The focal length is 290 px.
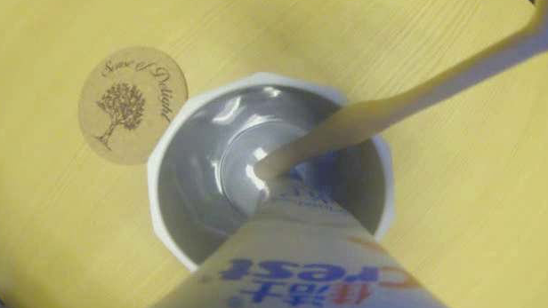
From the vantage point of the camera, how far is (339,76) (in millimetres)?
187

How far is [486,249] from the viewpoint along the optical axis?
7.04 inches

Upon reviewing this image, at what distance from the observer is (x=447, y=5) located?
0.187 m

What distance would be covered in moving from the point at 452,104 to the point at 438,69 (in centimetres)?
3.3

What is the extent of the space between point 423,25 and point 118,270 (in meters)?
0.334

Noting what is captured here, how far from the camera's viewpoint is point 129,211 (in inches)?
7.39

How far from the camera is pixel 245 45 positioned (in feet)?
0.618

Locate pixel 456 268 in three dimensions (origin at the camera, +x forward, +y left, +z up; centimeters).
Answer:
(18.0, -14.6, -11.0)

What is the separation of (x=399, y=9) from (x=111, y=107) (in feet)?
0.802

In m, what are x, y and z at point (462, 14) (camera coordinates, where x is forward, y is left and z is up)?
(0.186, -0.171, 0.138)

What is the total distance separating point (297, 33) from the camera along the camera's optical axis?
18.8 cm

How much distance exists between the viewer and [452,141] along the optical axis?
0.604 feet

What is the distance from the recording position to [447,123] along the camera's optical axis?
0.185 m

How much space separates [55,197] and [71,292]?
0.353ft

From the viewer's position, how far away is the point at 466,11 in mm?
186

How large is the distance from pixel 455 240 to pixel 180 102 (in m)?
0.237

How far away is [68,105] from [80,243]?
13.2cm

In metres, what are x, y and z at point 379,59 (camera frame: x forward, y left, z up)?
(0.187, -0.077, 0.078)
